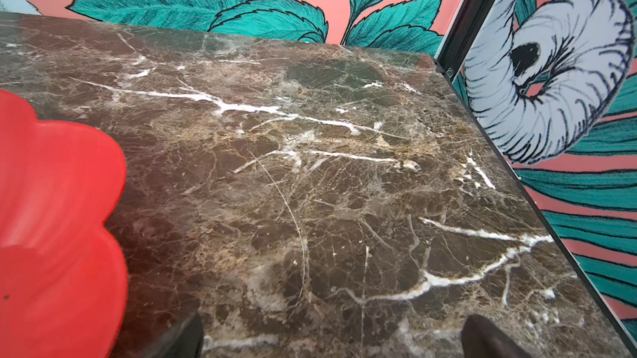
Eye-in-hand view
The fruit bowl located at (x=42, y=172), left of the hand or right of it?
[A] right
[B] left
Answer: [B] left
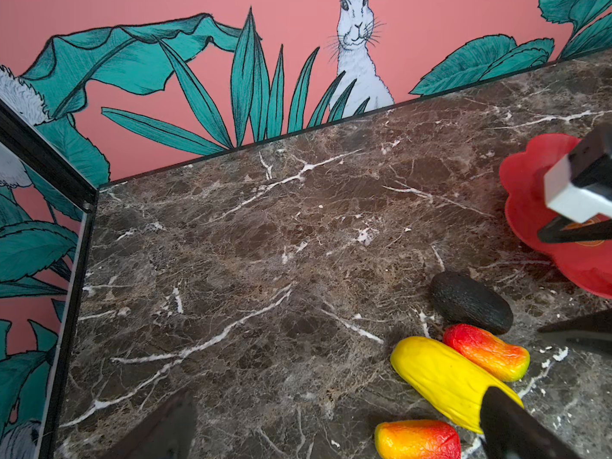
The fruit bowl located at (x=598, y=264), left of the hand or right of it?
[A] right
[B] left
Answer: [A] right
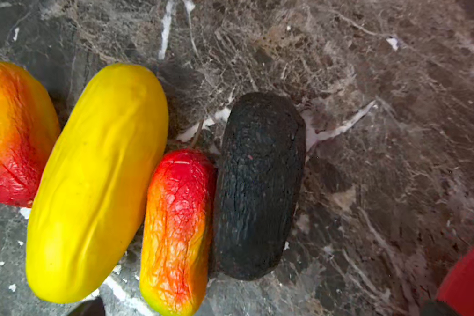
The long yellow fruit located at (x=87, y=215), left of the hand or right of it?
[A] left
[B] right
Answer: [A] left
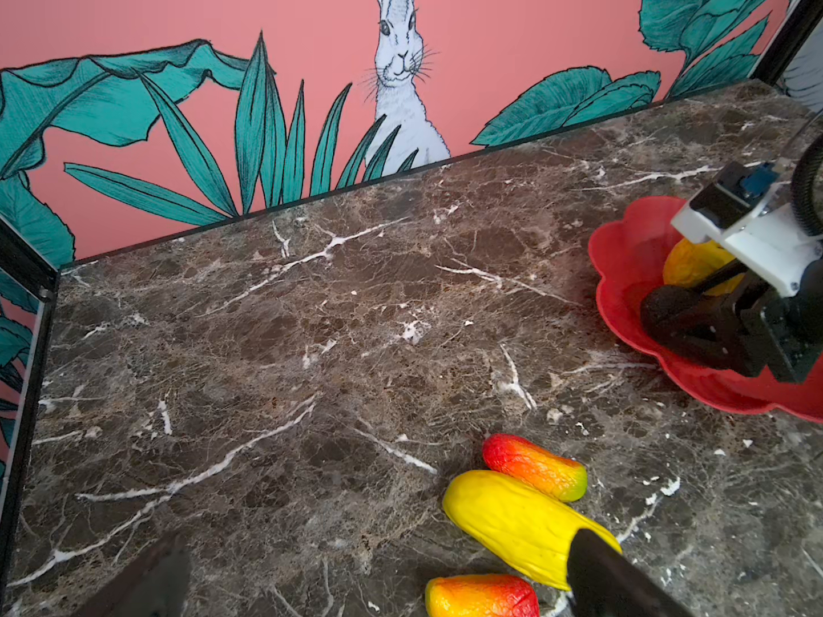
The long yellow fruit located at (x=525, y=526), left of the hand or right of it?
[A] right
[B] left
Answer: [A] right
